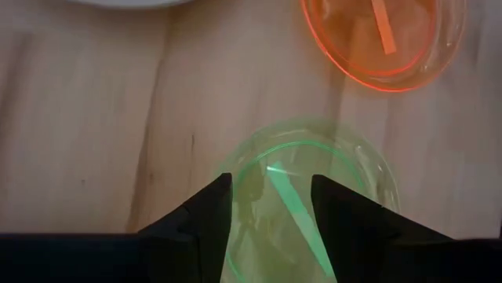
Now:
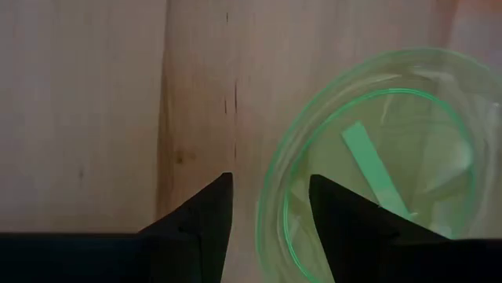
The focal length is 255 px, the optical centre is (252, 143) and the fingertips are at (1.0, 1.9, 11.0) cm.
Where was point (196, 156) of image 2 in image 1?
[163, 173]
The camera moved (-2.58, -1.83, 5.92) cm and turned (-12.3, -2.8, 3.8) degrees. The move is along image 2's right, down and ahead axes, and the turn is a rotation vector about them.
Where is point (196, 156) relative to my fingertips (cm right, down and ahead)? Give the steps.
Match in image 1: (163, 173)
Lens distortion: small
Corrected for the turn = (163, 173) rotated by (12.3, 2.8, -3.8) degrees = (177, 123)
Disparity in y = 123 - 156 = -33 px
Pixels from centre = 123 - 143 = -20 px
Depth = (focal length * move down - pixels from centre * move ahead) / disparity = (255 * (-1.83) - (-20) * 5.92) / (-33) = (-466.65 - (-118.4)) / (-33) = -348.25 / (-33) = 10.6 cm
Right of the camera = (x - centre x) * depth / focal length = (196 - 252) * 10.6 / 255 = -2.3 cm
Down from the camera = (y - centre y) * depth / focal length = (156 - 143) * 10.6 / 255 = 0.5 cm
Offset = (right, down, depth) - fingertips = (-2.3, 0.5, 10.6) - (1.0, 1.9, 11.0) = (-3.3, -1.4, -0.4) cm
Would closing now pinch that exact spot? maybe
